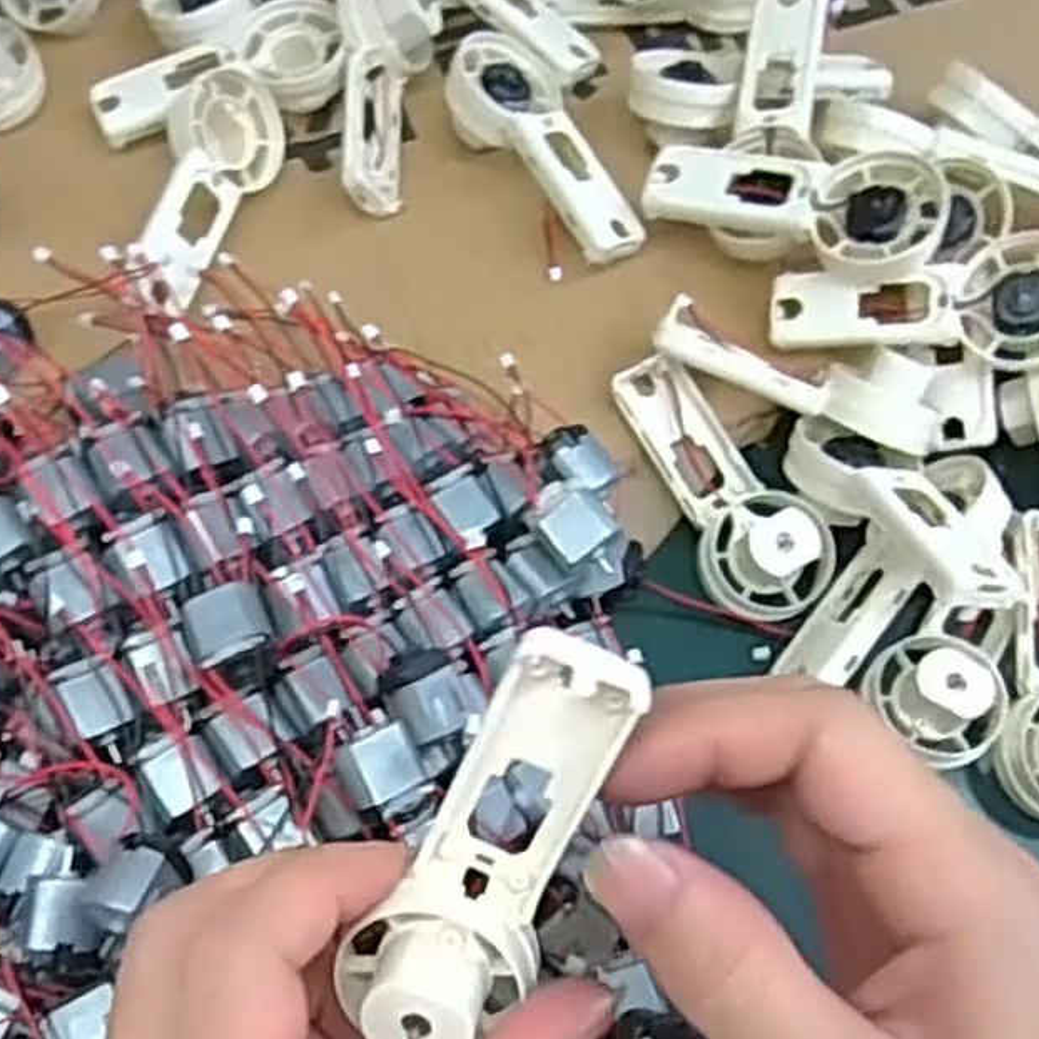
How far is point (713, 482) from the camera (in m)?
0.367
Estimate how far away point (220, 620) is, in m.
0.282
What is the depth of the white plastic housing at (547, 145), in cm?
40.9
